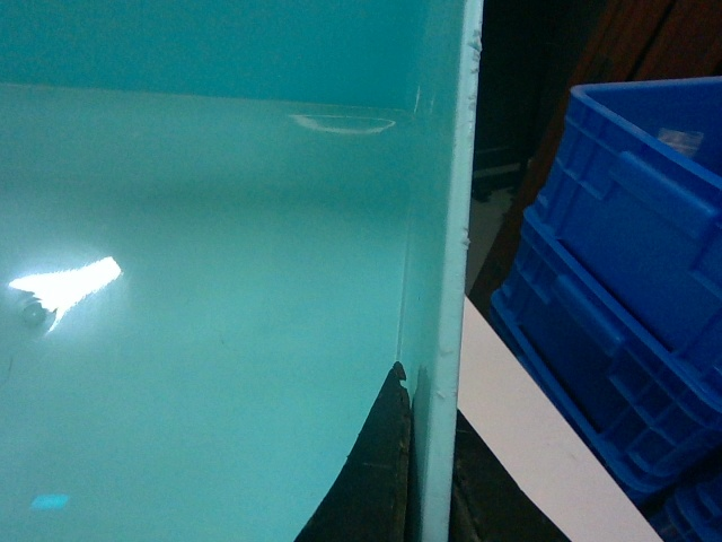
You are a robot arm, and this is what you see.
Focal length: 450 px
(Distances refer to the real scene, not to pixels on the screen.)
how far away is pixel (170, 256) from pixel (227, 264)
23 mm
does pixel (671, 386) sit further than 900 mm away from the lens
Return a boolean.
false
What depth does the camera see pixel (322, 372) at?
166 mm
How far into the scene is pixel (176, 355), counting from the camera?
168 mm
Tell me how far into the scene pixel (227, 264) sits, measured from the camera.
180 mm
